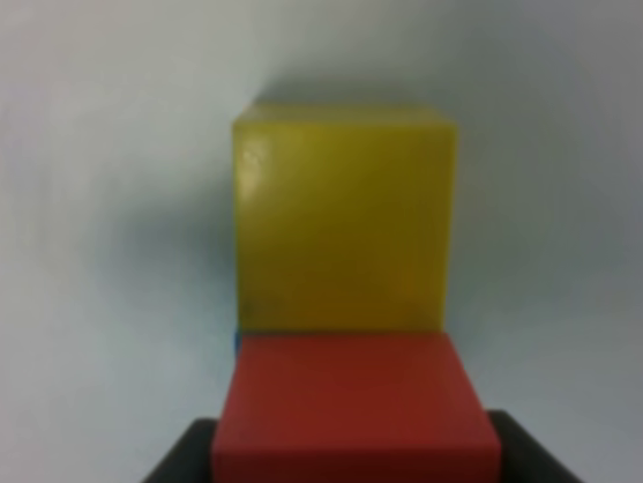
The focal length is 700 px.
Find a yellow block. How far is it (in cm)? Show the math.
Location: (343, 190)
Edges: (236, 217), (449, 220)
Size in the image = sqrt((449 - 236)^2 + (220 - 217)^2) = 213 px
Real size ≈ 3.9 cm
Distance = focal length * real size / size in the image = 700 * 3.9 / 213 = 12.8 cm
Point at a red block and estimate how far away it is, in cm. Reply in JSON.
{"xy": [356, 444], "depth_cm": 11.2}
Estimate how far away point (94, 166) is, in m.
0.16
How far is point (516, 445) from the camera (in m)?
0.12
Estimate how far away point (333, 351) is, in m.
0.13
